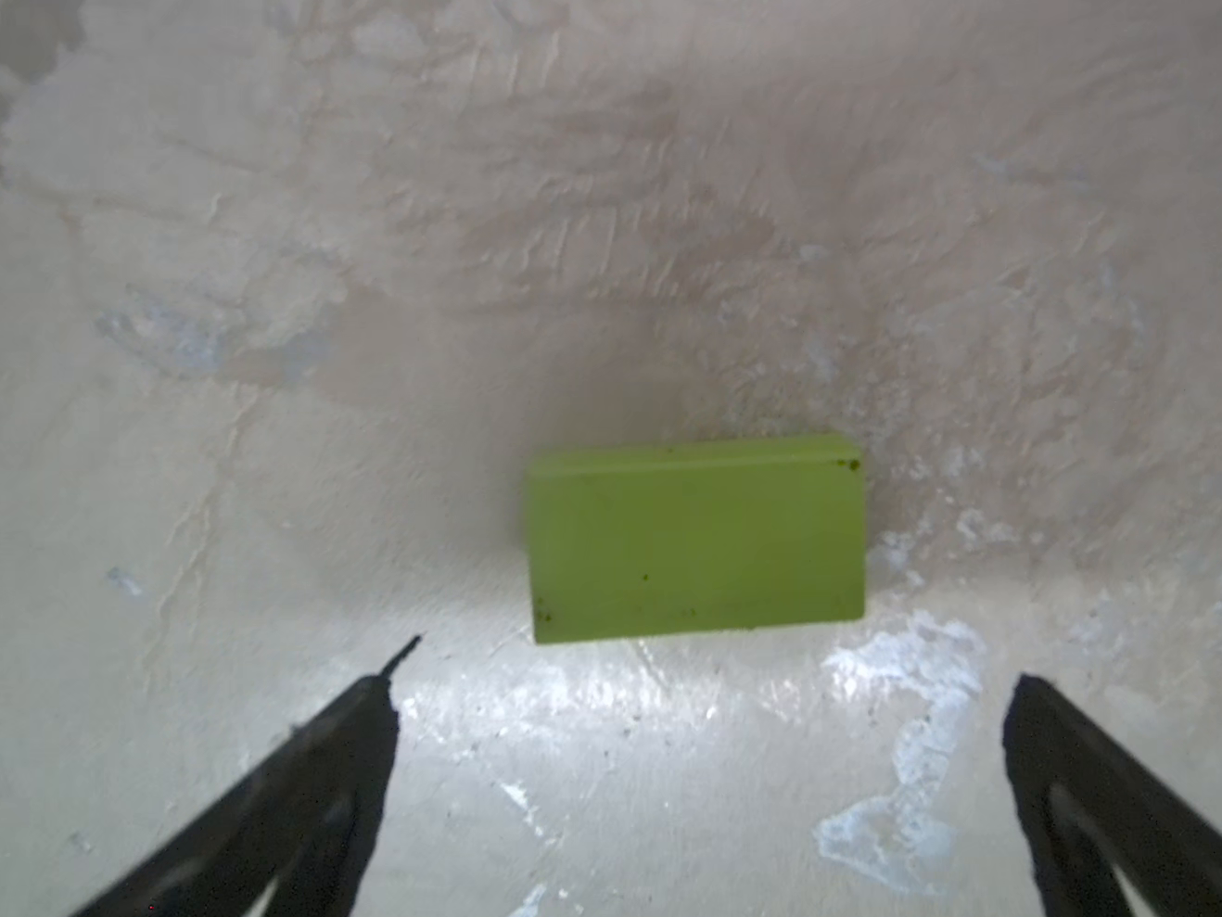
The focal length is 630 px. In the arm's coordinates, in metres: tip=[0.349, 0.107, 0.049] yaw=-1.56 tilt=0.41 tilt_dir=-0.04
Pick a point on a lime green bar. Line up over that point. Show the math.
Lime green bar: pixel (693, 541)
Spot straight below the gripper: (692, 618)
Offset right in the image ~ 0.000 m
Offset up in the image ~ 0.021 m
Image right, in the arm's axes = (cos(yaw), sin(yaw)) = (cos(-1.56), sin(-1.56)) = (0.011, -1.000)
Image up, in the arm's axes = (-sin(yaw), cos(yaw)) = (1.000, 0.011)
Move = offset right * image right + offset up * image up = 0.000 * (0.011, -1.000) + 0.021 * (1.000, 0.011) = (0.021, 0.000) m
Goal = tip + move = (0.349, 0.107) + (0.021, 0.000) = (0.370, 0.107) m
Distance to move = sqrt(0.021**2 + 0.000**2) = 0.021 m
Already lined up (within 0.02 m)? 0.021 >= 0.02, so no
